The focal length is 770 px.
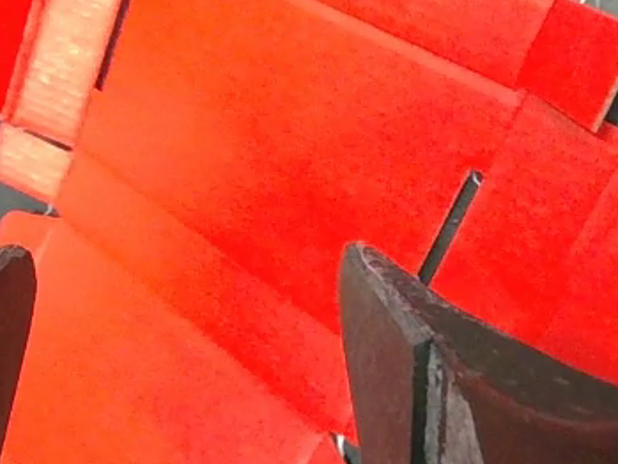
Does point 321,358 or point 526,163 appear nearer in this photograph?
point 526,163

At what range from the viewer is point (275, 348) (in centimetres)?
21.9

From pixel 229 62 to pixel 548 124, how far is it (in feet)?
0.291

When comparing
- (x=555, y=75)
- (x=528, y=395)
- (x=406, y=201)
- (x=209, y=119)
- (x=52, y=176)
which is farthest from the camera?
(x=52, y=176)

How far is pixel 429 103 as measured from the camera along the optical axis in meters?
0.189

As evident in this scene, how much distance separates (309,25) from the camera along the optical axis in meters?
0.203

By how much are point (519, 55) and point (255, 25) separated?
0.240 ft

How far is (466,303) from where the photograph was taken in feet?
0.620

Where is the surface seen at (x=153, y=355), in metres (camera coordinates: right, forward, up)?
(-0.048, 0.236, -0.038)

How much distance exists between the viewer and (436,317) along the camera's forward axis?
0.105 metres

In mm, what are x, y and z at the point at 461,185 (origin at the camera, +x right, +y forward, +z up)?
(35, 187, 11)

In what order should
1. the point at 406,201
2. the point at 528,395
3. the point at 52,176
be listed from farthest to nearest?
the point at 52,176, the point at 406,201, the point at 528,395

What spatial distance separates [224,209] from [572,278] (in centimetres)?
9.6

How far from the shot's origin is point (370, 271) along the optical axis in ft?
0.414

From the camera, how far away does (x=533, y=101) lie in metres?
0.176

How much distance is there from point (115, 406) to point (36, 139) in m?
0.092

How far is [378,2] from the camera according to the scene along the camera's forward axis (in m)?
0.193

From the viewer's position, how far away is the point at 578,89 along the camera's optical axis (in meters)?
0.168

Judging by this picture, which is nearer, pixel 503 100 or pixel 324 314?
pixel 503 100

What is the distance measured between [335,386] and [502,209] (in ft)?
0.220

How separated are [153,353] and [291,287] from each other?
0.173ft

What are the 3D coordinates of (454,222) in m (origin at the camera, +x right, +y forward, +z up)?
(0.034, 0.188, 0.003)

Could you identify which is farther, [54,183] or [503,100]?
[54,183]
